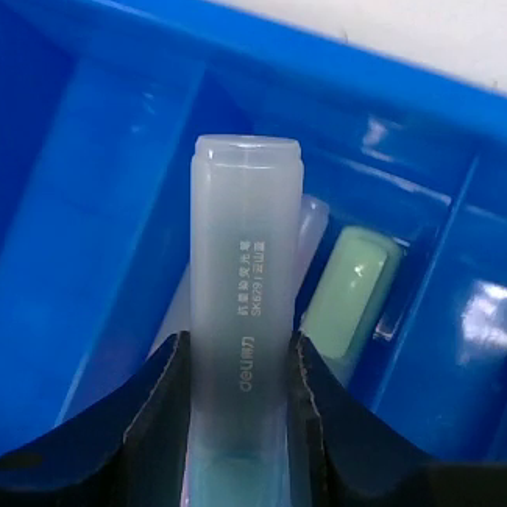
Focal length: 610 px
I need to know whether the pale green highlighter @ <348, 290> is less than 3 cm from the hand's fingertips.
No
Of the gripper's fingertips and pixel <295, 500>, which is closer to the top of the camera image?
The gripper's fingertips
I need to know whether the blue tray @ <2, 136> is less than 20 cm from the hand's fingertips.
Yes
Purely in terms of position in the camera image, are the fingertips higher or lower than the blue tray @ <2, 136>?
Lower
